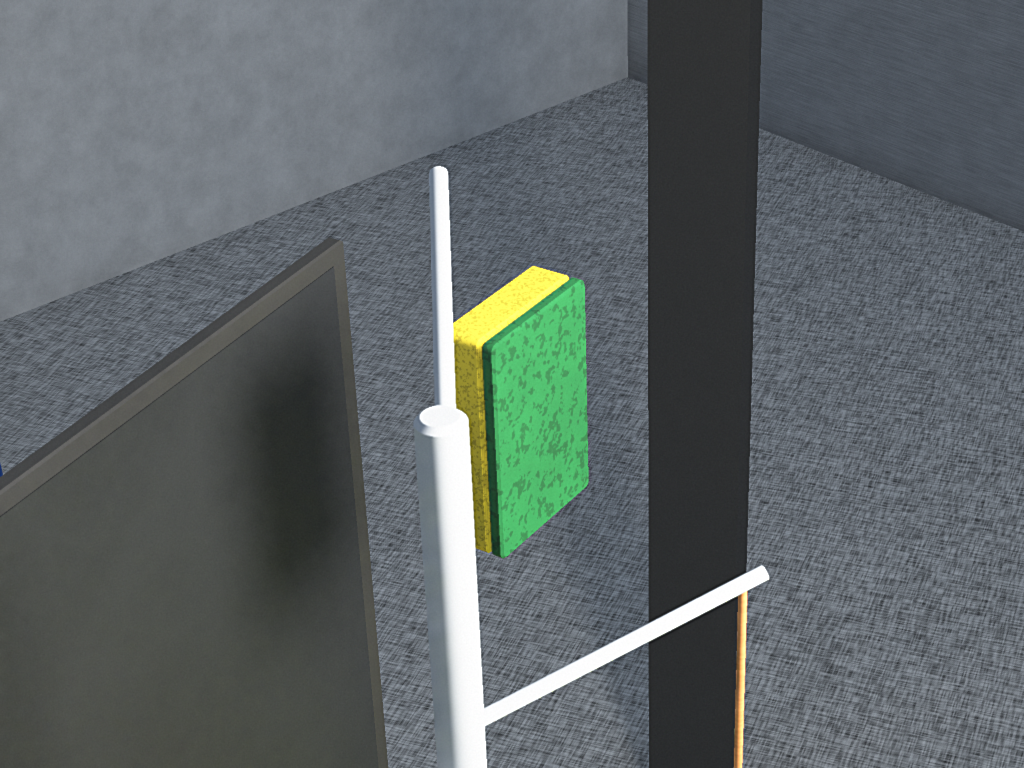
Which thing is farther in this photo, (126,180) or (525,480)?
(126,180)

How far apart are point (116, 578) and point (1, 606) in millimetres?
67

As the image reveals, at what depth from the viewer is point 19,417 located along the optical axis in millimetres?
3375

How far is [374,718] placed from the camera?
3.445ft

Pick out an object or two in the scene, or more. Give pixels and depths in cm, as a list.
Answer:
- sponge (523, 404): 79.5 cm

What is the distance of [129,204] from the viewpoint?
374.5cm

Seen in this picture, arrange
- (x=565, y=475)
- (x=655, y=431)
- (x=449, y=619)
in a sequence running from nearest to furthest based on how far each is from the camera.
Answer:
(x=449, y=619), (x=565, y=475), (x=655, y=431)

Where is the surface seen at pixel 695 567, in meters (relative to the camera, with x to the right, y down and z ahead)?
(0.207, 0.207, 2.349)

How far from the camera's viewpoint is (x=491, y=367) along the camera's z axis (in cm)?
77.1

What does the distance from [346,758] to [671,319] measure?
1.217 metres

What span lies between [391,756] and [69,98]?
4.839 ft

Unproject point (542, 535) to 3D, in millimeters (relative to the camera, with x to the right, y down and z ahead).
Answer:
(44, 221, 3041)

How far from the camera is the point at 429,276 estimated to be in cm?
374.2

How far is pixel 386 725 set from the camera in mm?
2690

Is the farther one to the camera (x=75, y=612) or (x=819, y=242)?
(x=819, y=242)

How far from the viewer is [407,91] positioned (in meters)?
4.087

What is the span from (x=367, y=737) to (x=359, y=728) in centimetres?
1.2

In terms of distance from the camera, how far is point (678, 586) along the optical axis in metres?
2.371
